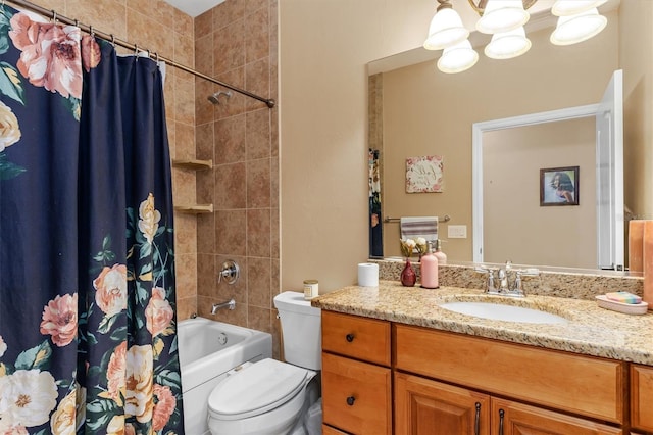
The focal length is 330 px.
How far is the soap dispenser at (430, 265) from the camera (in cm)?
150.3
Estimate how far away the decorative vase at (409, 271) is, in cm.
155.9
